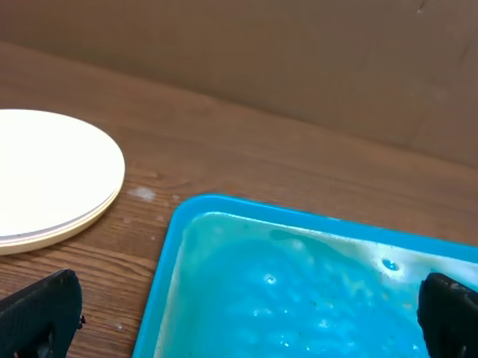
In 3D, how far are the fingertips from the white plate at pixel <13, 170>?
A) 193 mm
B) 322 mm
B
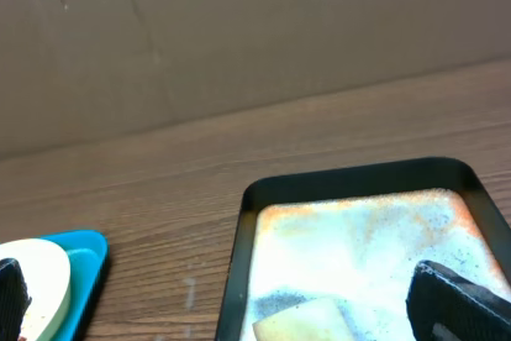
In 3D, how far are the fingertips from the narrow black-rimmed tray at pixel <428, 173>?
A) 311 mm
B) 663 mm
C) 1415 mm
A
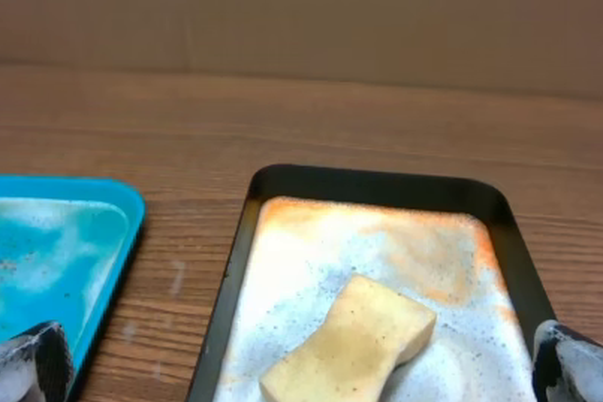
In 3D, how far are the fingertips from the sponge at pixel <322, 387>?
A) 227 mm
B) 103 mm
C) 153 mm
C
